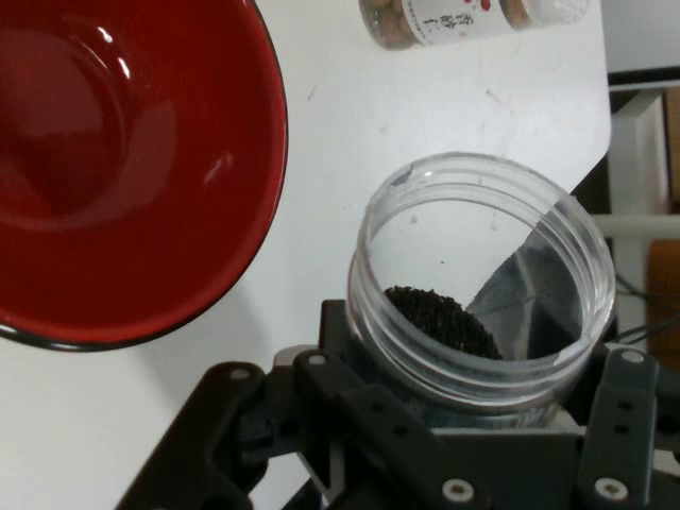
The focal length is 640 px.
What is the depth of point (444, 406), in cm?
14.9
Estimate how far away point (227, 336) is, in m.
0.335
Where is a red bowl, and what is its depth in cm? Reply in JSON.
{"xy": [142, 108], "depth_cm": 27.7}
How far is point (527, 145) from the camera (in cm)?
58.0
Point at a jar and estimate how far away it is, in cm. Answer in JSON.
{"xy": [400, 23], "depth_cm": 38.3}
